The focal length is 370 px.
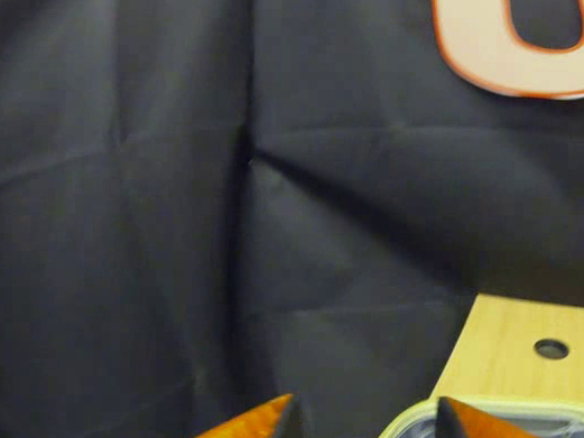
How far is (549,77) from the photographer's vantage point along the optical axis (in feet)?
1.178

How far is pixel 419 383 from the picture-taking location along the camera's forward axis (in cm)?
62.3

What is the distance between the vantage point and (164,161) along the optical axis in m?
0.527

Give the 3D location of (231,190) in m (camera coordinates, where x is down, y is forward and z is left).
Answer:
(-0.056, 0.619, 0.106)

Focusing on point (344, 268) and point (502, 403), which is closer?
point (502, 403)

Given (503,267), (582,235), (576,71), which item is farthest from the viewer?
(503,267)

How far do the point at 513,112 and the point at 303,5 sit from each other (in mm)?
402

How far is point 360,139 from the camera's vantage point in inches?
22.20

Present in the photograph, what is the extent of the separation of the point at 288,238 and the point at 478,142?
378mm

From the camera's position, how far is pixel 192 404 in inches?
21.82

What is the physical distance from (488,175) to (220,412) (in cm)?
67.7

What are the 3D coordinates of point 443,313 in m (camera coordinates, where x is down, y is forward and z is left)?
(0.204, 0.618, -0.285)

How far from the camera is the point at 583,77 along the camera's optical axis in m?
0.324

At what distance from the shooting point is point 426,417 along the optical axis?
26.5 centimetres

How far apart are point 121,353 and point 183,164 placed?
34.2 centimetres

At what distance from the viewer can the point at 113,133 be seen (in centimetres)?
47.8

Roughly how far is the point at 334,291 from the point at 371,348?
15.3cm

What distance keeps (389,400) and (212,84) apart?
2.504ft

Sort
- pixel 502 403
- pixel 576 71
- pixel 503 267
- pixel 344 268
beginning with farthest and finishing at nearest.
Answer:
pixel 344 268, pixel 503 267, pixel 576 71, pixel 502 403

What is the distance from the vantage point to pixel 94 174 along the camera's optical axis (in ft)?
1.522

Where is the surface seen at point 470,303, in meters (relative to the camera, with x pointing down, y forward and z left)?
(0.180, 0.601, -0.334)

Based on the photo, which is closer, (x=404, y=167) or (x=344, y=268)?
(x=404, y=167)
